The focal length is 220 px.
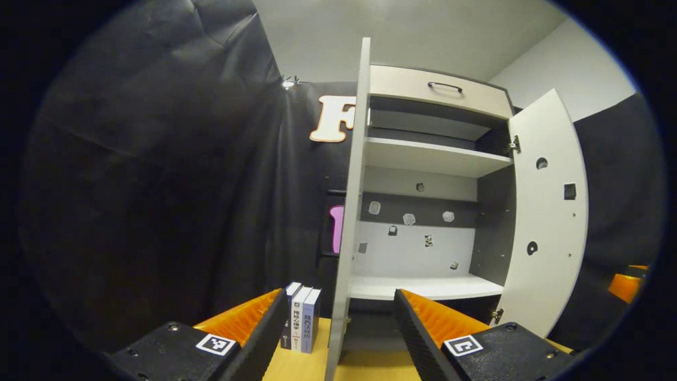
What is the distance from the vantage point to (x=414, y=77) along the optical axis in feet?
1.797

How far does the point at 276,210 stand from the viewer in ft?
3.151

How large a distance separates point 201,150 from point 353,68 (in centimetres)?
113.2

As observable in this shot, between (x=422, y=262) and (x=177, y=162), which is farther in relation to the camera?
(x=422, y=262)

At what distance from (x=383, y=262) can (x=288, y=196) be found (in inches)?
20.94

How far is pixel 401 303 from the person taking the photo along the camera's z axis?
12.0 centimetres

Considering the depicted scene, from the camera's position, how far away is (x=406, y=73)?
0.553 metres

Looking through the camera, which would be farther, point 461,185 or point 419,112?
point 461,185

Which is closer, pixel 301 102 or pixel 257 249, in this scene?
pixel 257 249

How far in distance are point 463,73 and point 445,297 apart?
98.01 inches

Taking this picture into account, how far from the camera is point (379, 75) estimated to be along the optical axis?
55.8cm

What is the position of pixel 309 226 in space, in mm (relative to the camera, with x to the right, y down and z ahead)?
(-129, 185, 947)

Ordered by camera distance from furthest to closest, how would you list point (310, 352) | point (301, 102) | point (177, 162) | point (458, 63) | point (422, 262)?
point (458, 63), point (301, 102), point (422, 262), point (310, 352), point (177, 162)

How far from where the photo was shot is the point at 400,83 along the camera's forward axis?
547 mm

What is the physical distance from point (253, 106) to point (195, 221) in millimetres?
505

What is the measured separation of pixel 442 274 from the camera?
721 mm

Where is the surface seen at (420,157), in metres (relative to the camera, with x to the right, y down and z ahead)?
(0.246, -0.115, 0.611)

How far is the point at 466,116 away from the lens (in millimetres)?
566

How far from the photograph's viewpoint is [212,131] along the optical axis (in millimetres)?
496

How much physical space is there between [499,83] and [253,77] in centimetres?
231.9

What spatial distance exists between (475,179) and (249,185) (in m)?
0.927

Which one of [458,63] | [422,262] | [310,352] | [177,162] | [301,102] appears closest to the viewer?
[177,162]

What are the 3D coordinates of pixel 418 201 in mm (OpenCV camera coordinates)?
(303, 45, 777)
